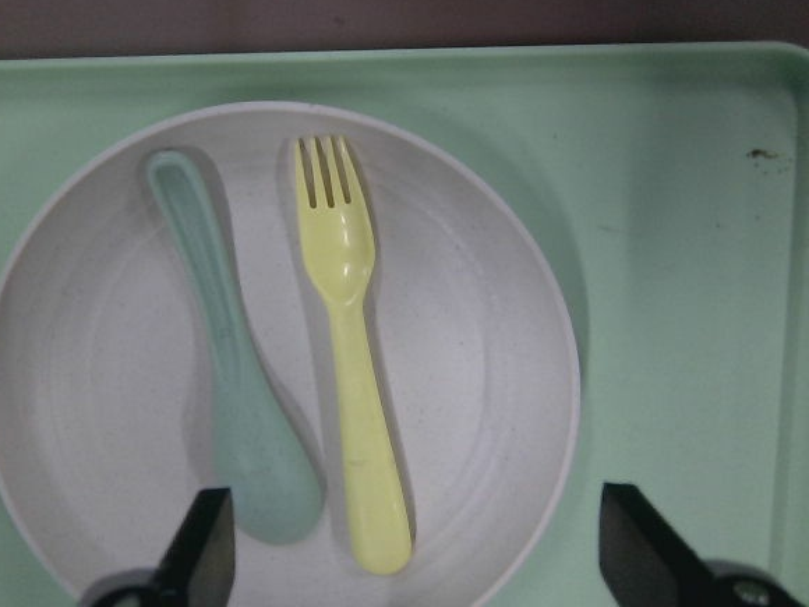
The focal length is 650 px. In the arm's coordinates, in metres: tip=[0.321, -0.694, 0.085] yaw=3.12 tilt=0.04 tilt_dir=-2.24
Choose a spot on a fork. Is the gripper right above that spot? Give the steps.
Fork: at (332, 215)
Going straight down, the gripper lands at: (395, 414)
Error right in the image ≈ -0.021 m
Error up in the image ≈ 0.075 m
Image right, in the arm's axes = (cos(yaw), sin(yaw)) = (cos(3.12), sin(3.12)) = (-1.000, 0.022)
Image up, in the arm's axes = (-sin(yaw), cos(yaw)) = (-0.022, -1.000)
Move = error right × image right + error up × image up = -0.021 × (-1.000, 0.022) + 0.075 × (-0.022, -1.000) = (0.019, -0.075) m
Goal = tip + move = (0.321, -0.694) + (0.019, -0.075) = (0.340, -0.769) m
Distance to move = √(0.019² + (-0.075)²) = 0.077 m
Lined up (within 0.02 m)? 0.077 ≥ 0.02, so no
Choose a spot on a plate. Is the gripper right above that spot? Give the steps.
Plate: at (94, 369)
Going straight down, the gripper lands at: (395, 414)
Error right in the image ≈ -0.108 m
Error up in the image ≈ 0.022 m
Image right, in the arm's axes = (cos(yaw), sin(yaw)) = (cos(3.12), sin(3.12)) = (-1.000, 0.022)
Image up, in the arm's axes = (-sin(yaw), cos(yaw)) = (-0.022, -1.000)
Move = error right × image right + error up × image up = -0.108 × (-1.000, 0.022) + 0.022 × (-0.022, -1.000) = (0.108, -0.024) m
Goal = tip + move = (0.321, -0.694) + (0.108, -0.024) = (0.429, -0.718) m
Distance to move = √(0.108² + (-0.024)²) = 0.111 m
Lined up (within 0.02 m)? 0.111 ≥ 0.02, so no
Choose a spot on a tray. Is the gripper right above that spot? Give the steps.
Tray: at (646, 161)
Going straight down, the gripper lands at: (395, 414)
Error right in the image ≈ 0.092 m
Error up in the image ≈ 0.091 m
Image right, in the arm's axes = (cos(yaw), sin(yaw)) = (cos(3.12), sin(3.12)) = (-1.000, 0.022)
Image up, in the arm's axes = (-sin(yaw), cos(yaw)) = (-0.022, -1.000)
Move = error right × image right + error up × image up = 0.092 × (-1.000, 0.022) + 0.091 × (-0.022, -1.000) = (-0.094, -0.089) m
Goal = tip + move = (0.321, -0.694) + (-0.094, -0.089) = (0.227, -0.783) m
Distance to move = √((-0.094)² + (-0.089)²) = 0.129 m
Lined up (within 0.02 m)? 0.129 ≥ 0.02, so no
